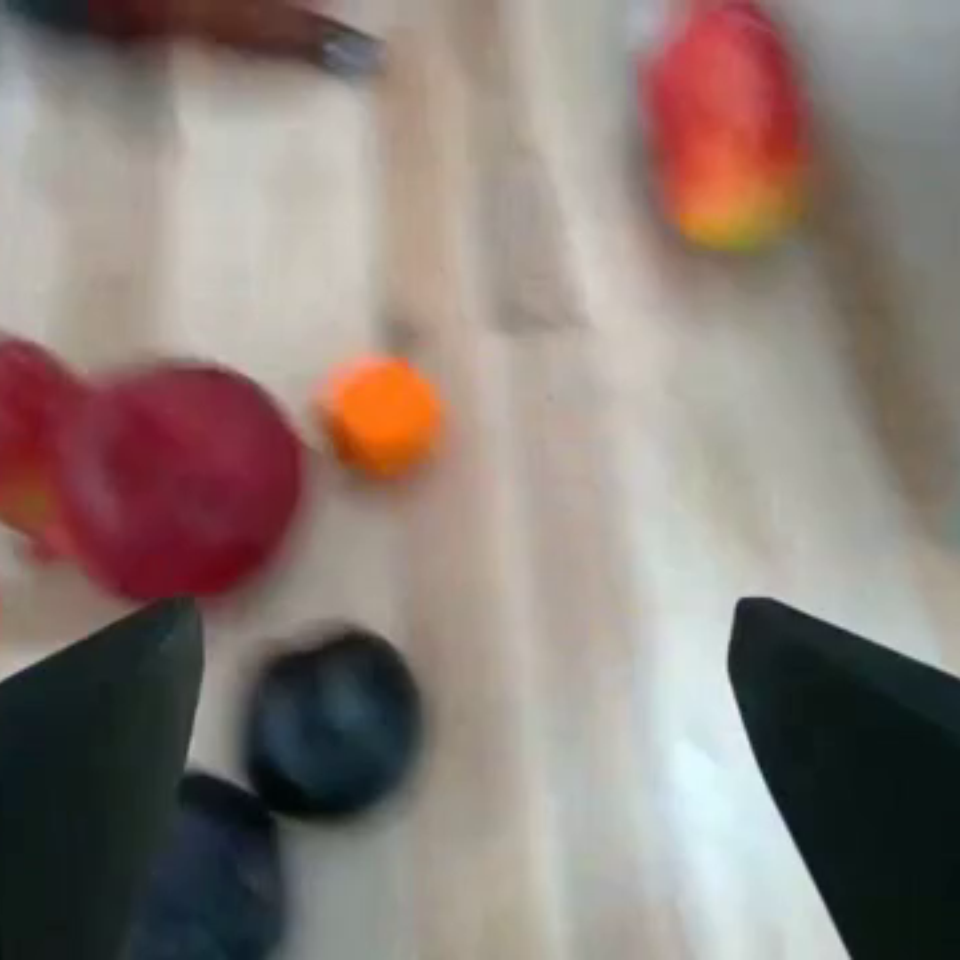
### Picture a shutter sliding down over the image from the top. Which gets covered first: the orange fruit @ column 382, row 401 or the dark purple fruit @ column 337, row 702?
The orange fruit

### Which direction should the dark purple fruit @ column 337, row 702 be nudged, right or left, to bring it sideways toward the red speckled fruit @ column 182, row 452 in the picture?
Left

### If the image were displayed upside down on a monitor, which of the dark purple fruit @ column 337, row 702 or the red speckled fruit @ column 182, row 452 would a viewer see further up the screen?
The dark purple fruit

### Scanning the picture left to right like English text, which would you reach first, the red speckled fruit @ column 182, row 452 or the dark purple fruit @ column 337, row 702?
The red speckled fruit

